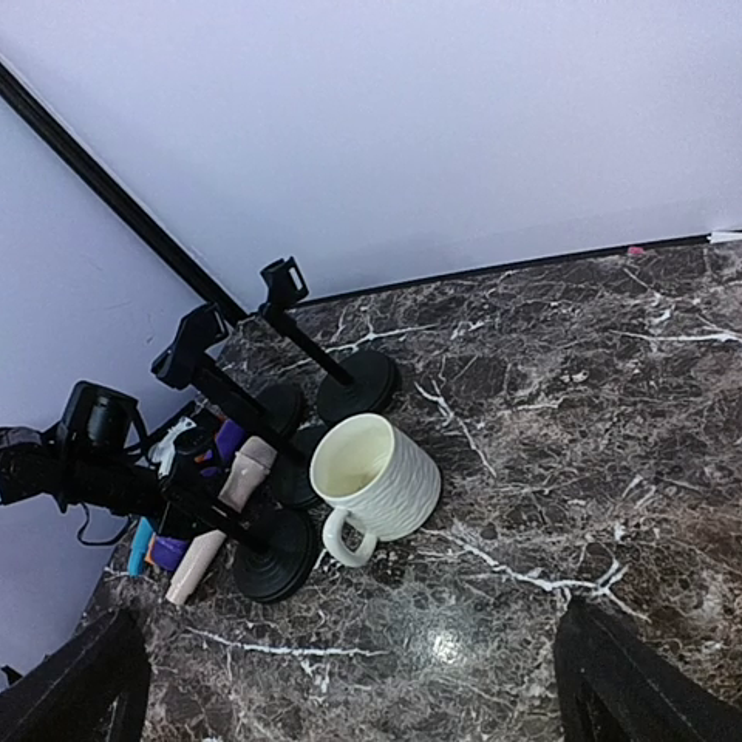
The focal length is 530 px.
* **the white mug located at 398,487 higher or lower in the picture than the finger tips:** Higher
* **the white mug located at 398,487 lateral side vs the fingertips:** Right
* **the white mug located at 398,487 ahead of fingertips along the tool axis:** 0.300 m
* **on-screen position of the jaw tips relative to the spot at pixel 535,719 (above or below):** Above
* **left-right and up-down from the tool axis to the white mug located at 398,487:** Right: 0.039 m, down: 0.195 m
